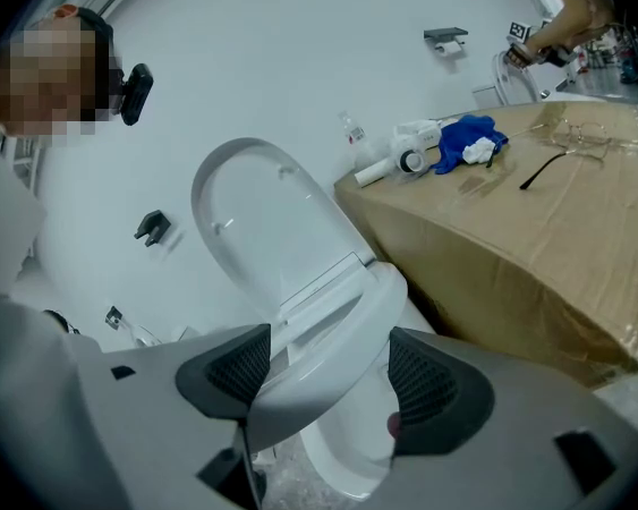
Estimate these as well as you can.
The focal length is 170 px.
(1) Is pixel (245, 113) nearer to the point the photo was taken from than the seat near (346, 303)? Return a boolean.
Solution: False
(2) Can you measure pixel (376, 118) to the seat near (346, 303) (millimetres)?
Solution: 732 mm
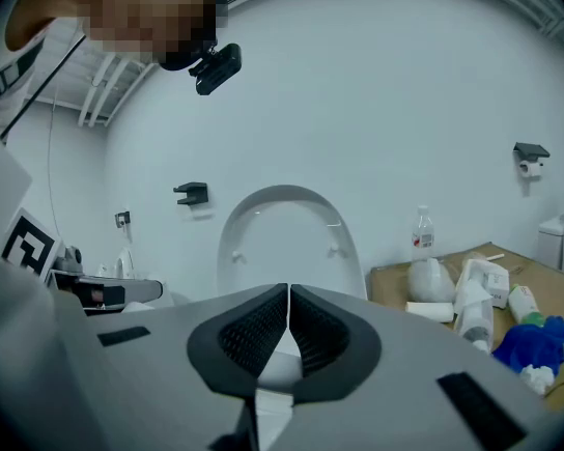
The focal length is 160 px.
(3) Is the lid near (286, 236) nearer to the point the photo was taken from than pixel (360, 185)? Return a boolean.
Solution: True
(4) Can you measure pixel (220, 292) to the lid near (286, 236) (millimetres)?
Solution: 234 mm
